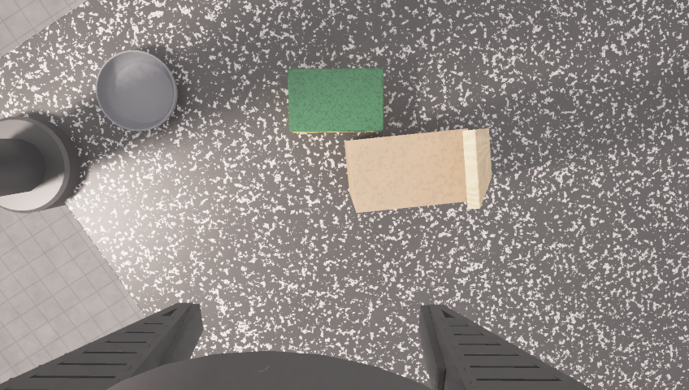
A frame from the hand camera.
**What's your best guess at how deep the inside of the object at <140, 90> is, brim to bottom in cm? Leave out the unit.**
1.5

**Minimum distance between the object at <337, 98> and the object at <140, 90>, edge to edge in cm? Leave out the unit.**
10.4

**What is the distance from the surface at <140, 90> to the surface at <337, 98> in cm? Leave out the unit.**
18.9

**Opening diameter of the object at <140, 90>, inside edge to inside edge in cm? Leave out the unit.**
7.0

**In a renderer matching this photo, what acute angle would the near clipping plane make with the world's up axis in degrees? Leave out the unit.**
83

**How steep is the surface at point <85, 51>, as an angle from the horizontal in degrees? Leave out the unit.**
0

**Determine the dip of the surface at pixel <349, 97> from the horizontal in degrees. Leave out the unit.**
0

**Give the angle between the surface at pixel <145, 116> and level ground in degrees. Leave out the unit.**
0

